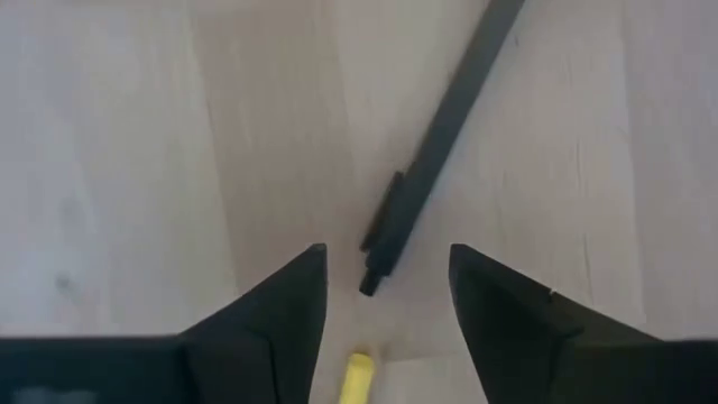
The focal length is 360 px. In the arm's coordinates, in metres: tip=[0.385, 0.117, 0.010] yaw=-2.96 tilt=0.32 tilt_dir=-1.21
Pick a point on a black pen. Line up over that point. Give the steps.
Black pen: pixel (436, 146)
Spot straight below the gripper: (390, 250)
Offset right in the image ~ 0.015 m
Offset up in the image ~ 0.036 m
Image right, in the arm's axes = (cos(yaw), sin(yaw)) = (cos(-2.96), sin(-2.96)) = (-0.984, -0.181)
Image up, in the arm's axes = (-sin(yaw), cos(yaw)) = (0.181, -0.984)
Move = offset right * image right + offset up * image up = 0.015 * (-0.984, -0.181) + 0.036 * (0.181, -0.984) = (-0.008, -0.038) m
Goal = tip + move = (0.385, 0.117) + (-0.008, -0.038) = (0.377, 0.079) m
Length of the move = sqrt((-0.008)**2 + (-0.038)**2) = 0.039 m
Lined up already (within 0.02 m)? 0.039 >= 0.02, so no
